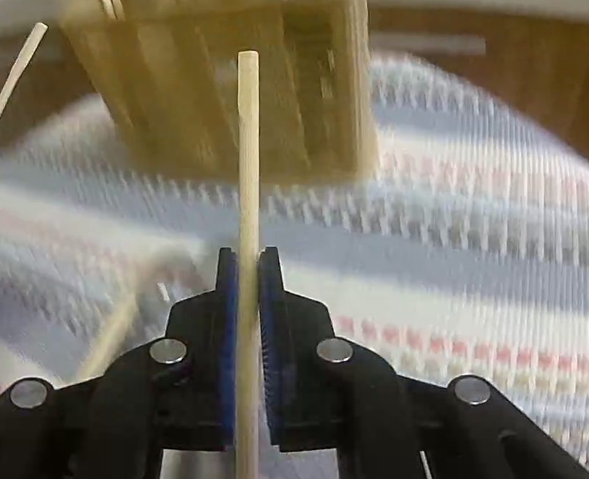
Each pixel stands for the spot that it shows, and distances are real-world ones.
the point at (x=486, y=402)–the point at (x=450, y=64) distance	39.0 cm
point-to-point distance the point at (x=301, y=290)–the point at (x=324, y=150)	9.0 cm
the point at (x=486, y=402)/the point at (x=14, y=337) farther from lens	the point at (x=14, y=337)
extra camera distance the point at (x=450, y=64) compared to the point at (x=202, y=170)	7.3 cm
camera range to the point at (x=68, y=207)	33.0 cm
